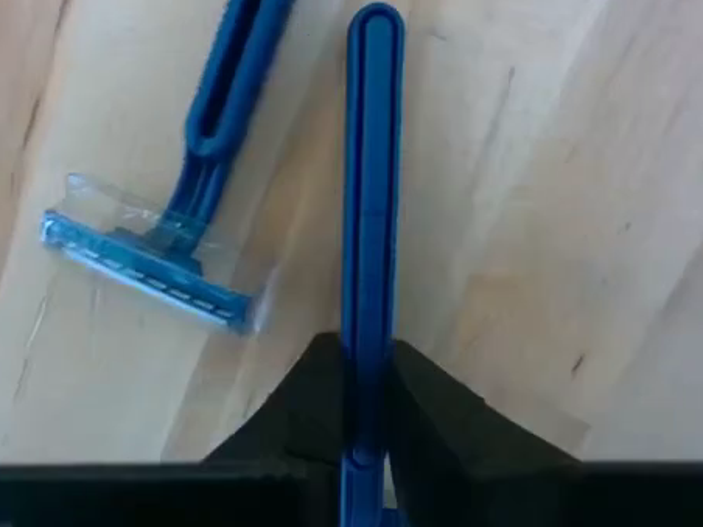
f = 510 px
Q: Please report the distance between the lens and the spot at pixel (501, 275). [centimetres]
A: 11.0 cm
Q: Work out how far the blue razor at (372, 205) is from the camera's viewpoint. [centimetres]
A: 8.9 cm
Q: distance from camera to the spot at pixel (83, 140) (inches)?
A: 3.6 in
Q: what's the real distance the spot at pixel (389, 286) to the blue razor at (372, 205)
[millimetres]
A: 15 mm
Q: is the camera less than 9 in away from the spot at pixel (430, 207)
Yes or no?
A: yes
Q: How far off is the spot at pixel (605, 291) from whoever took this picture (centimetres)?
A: 11.5 cm
